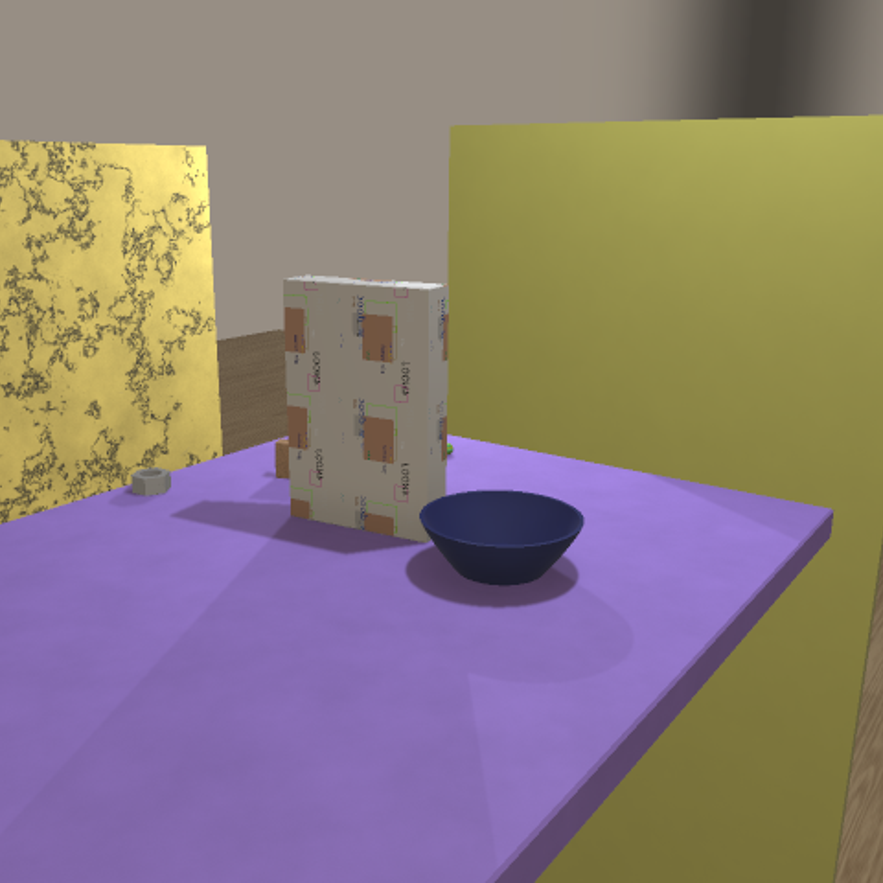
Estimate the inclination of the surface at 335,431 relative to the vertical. 0°
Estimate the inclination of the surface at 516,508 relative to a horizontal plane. 59°
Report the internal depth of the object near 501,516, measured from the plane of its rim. 37 mm
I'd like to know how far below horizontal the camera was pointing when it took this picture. 16°
